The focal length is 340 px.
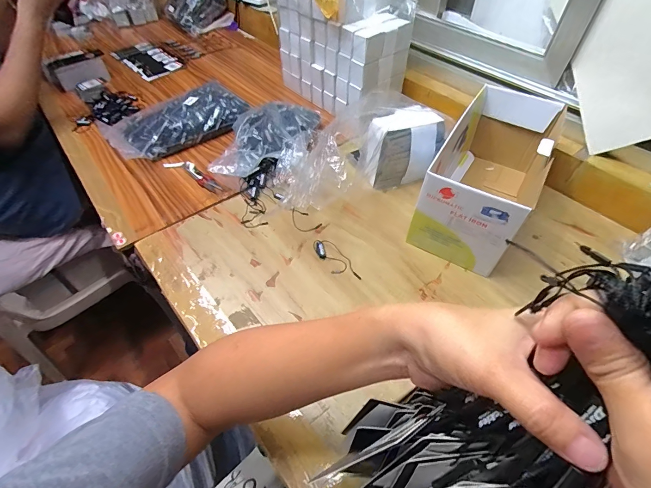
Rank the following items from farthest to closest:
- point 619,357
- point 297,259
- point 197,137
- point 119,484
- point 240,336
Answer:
point 197,137 → point 297,259 → point 240,336 → point 119,484 → point 619,357

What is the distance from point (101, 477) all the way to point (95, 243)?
0.881 metres

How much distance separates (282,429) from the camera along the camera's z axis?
0.350m

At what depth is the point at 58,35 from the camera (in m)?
1.058

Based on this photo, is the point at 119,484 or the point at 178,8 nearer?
the point at 119,484

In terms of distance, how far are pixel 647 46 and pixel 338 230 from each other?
0.499 metres

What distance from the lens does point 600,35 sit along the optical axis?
0.515 meters

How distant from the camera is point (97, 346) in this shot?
1.414 m

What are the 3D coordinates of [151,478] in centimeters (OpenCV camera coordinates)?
(-11.5, 15.5, 22.6)

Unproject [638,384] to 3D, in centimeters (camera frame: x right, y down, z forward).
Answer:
(10.8, 4.8, 11.8)

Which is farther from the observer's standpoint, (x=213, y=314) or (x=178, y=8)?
(x=178, y=8)

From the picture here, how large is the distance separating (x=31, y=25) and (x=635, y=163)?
3.637 ft

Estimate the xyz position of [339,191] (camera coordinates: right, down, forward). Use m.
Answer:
(0.023, -0.088, 0.572)

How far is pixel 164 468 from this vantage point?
23.6cm

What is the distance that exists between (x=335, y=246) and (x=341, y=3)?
43.2 cm

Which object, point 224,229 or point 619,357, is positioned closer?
point 619,357

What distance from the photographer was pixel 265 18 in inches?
40.93

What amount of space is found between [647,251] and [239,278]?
572 mm

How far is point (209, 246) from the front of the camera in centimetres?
50.1

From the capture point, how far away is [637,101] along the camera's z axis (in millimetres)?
503

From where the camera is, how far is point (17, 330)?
0.962m

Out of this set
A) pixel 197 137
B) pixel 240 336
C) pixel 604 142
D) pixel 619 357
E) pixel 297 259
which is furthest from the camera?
pixel 197 137

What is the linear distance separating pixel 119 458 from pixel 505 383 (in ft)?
0.755
